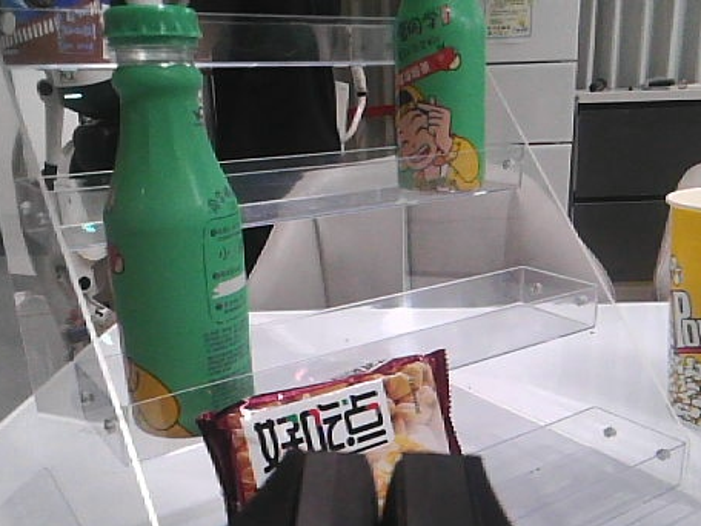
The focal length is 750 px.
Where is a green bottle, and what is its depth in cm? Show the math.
Position in the image: (172, 208)
Opposite edges: (105, 225), (238, 213)
Span in the image = √((238 − 105)² + (225 − 213)²) = 134 px
Actual span ≈ 6.3 cm
Depth = focal length × actual span ÷ span in the image = 750 × 6.3 ÷ 134 = 35.3 cm
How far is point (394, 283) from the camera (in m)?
1.09
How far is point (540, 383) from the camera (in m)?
0.71
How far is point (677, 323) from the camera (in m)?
0.60
